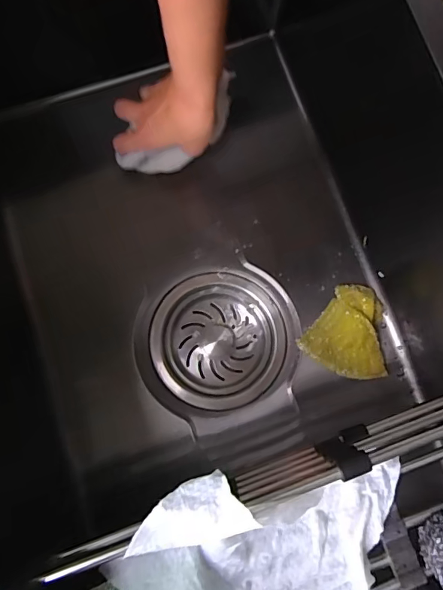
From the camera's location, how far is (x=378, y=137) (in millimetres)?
553

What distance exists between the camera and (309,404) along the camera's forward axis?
591 millimetres

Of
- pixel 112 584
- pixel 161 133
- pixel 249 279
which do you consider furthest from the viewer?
pixel 249 279

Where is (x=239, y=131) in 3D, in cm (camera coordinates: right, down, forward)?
(2.8, -26.0, 71.8)

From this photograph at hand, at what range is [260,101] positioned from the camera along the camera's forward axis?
0.62 meters

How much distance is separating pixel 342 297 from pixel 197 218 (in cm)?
32.8

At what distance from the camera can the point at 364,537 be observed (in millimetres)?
297

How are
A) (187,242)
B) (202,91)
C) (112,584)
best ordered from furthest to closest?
(187,242)
(202,91)
(112,584)

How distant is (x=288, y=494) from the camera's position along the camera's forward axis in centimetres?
24.5

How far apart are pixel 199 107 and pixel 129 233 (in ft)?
1.15

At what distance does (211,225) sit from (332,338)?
32.8 centimetres

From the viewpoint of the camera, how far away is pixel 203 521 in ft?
0.77

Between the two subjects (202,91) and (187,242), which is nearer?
(202,91)

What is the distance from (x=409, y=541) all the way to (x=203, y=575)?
13.9cm

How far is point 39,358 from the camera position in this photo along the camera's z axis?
2.064ft

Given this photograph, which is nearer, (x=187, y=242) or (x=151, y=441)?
(x=151, y=441)

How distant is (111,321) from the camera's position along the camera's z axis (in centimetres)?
67.9

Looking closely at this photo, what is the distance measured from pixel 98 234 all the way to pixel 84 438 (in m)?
0.29

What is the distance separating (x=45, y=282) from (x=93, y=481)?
0.920ft

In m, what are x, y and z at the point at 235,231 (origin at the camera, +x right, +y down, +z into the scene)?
(0.022, -0.101, 0.716)

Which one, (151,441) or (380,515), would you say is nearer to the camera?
(380,515)

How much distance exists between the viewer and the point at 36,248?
2.089 ft

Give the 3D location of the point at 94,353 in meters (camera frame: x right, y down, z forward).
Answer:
(-0.186, 0.086, 0.660)
